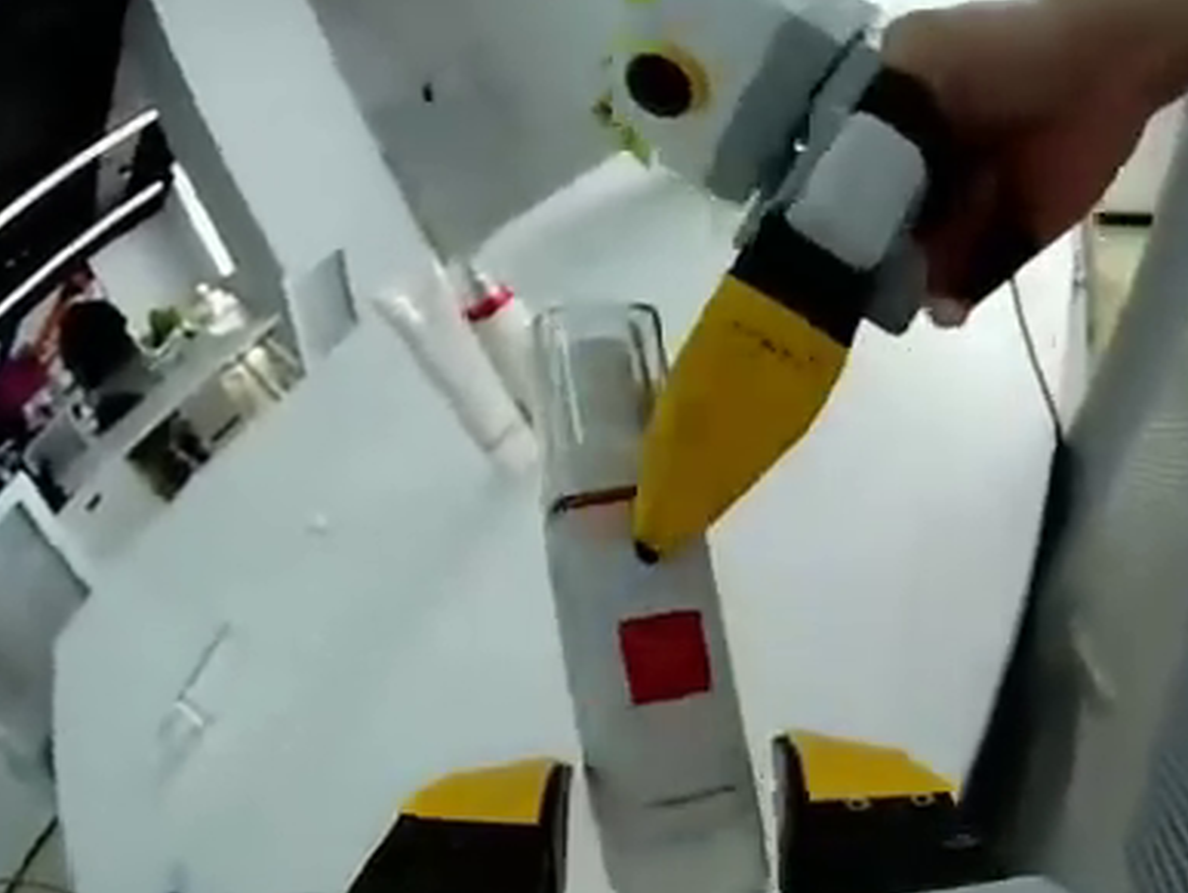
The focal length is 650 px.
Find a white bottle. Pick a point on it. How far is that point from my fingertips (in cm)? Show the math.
Where the fingertips would meet: pixel (660, 698), depth ~ 12.4 cm
White bottle: pixel (657, 709), depth ~ 10.4 cm
Forward = object depth - fingertip depth = 10.4 - 12.4 = -2.0 cm
Right of the fingertips ~ 0.0 cm
Down from the fingertips ~ -0.6 cm
Distance = sqrt(forward**2 + right**2 + down**2) = sqrt((-2.0)**2 + 0.0**2 + (-0.6)**2) = 2.1 cm
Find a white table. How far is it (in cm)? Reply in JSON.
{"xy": [386, 598], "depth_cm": 43.7}
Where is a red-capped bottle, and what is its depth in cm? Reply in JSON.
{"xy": [503, 327], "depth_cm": 47.1}
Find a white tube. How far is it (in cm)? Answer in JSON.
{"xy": [432, 352], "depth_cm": 44.0}
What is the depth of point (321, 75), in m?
2.39
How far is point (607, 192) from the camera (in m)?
1.25
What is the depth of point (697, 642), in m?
0.11
